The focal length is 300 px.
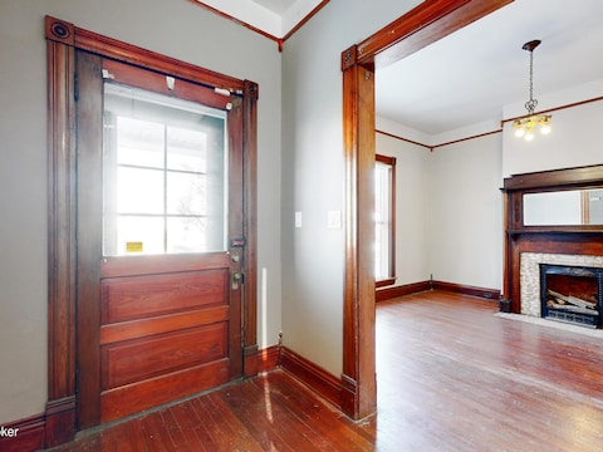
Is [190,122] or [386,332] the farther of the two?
[386,332]

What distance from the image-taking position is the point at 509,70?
3.58 meters

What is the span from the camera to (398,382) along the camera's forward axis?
2.44m

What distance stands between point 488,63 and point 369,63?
2331 millimetres

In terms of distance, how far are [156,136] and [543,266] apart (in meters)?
5.06

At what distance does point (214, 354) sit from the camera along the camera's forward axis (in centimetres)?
231

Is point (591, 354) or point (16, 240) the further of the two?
point (591, 354)

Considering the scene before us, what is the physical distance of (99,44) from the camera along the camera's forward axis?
1.86 metres

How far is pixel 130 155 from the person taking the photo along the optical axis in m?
2.00

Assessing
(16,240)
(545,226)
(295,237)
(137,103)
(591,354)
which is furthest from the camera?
(545,226)

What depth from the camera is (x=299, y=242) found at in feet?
8.15

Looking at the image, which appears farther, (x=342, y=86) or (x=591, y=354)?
(x=591, y=354)

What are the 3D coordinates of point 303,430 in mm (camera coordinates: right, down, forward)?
(12, 1238, 1835)

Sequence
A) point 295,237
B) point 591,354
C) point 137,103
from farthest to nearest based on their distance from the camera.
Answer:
point 591,354, point 295,237, point 137,103

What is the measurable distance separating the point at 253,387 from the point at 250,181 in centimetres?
161

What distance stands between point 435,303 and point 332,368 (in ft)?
11.5

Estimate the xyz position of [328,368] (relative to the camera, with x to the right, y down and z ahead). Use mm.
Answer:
(194, 1023, 2170)

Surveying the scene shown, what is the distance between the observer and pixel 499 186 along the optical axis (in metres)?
5.10

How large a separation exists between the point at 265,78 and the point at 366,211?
59.3 inches

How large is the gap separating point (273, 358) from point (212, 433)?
0.86 metres

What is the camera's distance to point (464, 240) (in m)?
5.57

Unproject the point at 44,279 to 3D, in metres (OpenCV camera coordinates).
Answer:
(-1.44, 0.30, 1.69)

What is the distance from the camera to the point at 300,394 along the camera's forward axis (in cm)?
222
